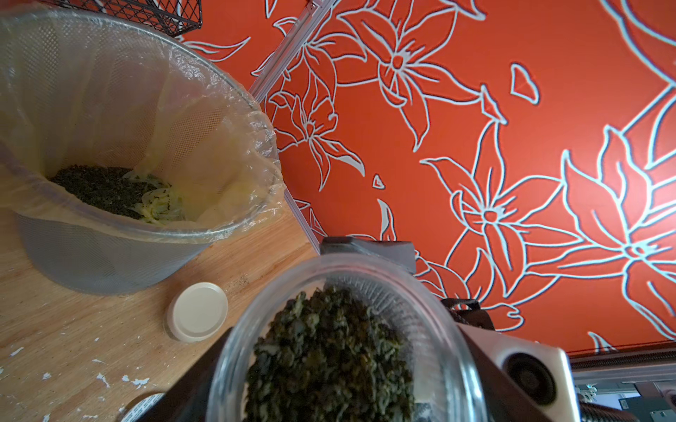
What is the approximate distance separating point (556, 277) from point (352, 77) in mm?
657

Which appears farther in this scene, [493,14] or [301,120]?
[301,120]

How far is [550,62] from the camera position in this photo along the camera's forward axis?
44.5cm

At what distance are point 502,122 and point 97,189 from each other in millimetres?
756

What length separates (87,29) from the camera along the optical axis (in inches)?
9.65

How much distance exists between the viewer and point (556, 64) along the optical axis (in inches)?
17.36

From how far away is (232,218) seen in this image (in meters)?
0.26

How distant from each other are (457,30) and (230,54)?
53.2cm

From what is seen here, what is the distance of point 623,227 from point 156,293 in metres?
0.87

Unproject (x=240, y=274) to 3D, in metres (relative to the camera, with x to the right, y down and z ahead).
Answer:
(-0.228, 0.147, 0.531)

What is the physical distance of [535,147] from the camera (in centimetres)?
48.6

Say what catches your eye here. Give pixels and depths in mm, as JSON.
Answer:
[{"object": "lined bin", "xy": [110, 256], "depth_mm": 271}]

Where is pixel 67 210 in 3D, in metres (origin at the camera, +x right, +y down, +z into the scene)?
(-0.201, 0.004, 0.174)

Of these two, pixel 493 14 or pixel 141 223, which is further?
pixel 493 14

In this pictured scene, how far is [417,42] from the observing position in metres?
0.54

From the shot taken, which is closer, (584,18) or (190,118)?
(190,118)

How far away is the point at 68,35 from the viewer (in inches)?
9.24

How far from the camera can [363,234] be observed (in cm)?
73.6
